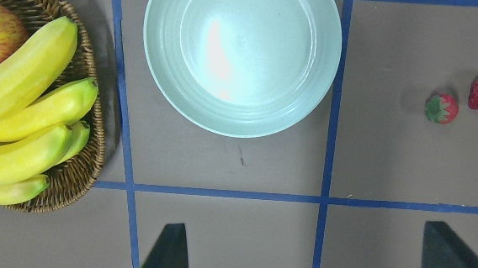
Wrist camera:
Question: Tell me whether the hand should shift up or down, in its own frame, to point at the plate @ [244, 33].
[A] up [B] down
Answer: A

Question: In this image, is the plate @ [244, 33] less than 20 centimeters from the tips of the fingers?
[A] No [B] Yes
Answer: A

